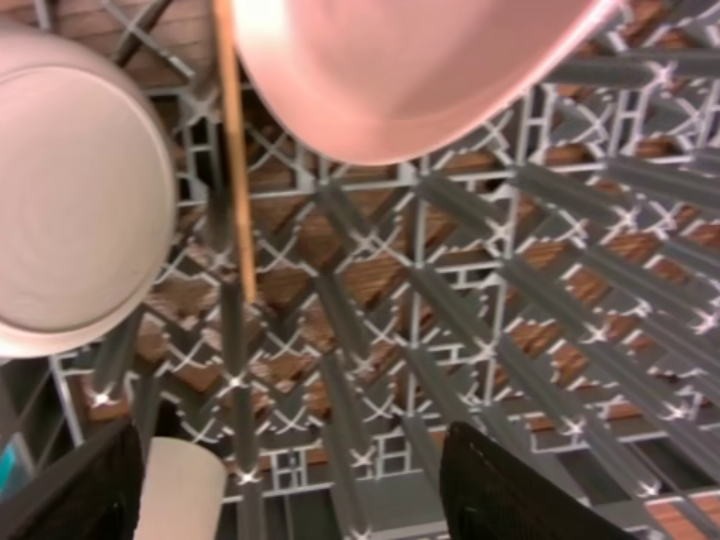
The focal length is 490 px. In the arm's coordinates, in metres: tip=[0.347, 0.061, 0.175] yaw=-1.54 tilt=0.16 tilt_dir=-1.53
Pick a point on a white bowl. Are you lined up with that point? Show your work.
White bowl: at (11, 179)
Spot straight below the gripper: (242, 221)
Gap right in the picture ≈ -0.067 m
Gap up in the picture ≈ 0.038 m
Picture right, in the arm's axes = (cos(yaw), sin(yaw)) = (cos(-1.54), sin(-1.54)) = (0.031, -1.000)
Picture up, in the arm's axes = (-sin(yaw), cos(yaw)) = (1.000, 0.031)
Move = gap right · picture right + gap up · picture up = -0.067 · (0.031, -1.000) + 0.038 · (1.000, 0.031) = (0.036, 0.068) m
New position = tip + move = (0.347, 0.061) + (0.036, 0.068) = (0.383, 0.129) m
Distance to move = √(0.036² + 0.068²) = 0.077 m
Lined up (within 0.02 m)? 0.077 ≥ 0.02, so no
